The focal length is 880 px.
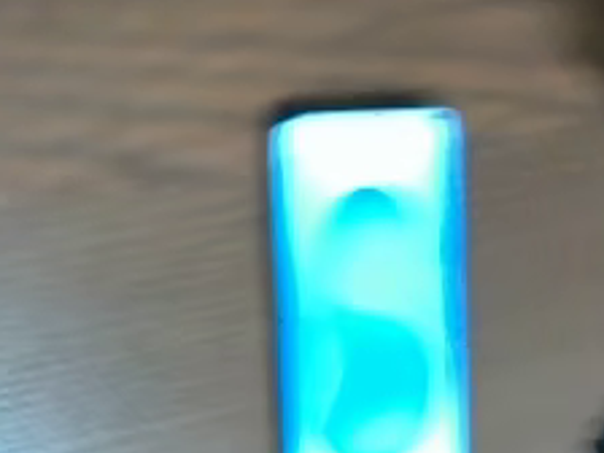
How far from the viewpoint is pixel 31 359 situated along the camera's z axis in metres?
0.273

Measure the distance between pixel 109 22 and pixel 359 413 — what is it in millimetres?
165

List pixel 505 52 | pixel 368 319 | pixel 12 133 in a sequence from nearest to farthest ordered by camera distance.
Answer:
pixel 12 133, pixel 368 319, pixel 505 52

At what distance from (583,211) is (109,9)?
22.3 cm

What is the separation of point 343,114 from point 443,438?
129 mm

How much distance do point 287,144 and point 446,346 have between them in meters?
0.102

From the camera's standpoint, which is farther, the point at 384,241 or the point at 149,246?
the point at 384,241

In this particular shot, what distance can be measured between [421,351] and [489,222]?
62mm

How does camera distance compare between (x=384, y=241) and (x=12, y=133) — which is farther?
(x=384, y=241)

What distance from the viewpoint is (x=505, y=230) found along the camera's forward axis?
36.9 cm

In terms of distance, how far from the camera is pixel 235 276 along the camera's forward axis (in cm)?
30.8

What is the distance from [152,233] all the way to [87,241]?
0.022 meters

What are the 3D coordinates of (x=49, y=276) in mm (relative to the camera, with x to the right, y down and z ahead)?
(-81, 16, 274)

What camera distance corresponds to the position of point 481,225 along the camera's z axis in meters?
0.362

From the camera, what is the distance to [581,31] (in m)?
0.384

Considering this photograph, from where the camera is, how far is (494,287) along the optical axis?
1.208ft

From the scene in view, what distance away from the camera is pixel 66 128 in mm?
273

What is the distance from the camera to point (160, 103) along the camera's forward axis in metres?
0.289

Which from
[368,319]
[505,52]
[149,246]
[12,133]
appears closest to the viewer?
[12,133]

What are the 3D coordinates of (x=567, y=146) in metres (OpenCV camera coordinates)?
(0.110, -0.034, 0.384)

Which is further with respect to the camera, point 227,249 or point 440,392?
point 440,392

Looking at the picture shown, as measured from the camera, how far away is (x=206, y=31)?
295 mm

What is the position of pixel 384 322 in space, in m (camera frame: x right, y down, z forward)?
(0.029, 0.034, 0.330)
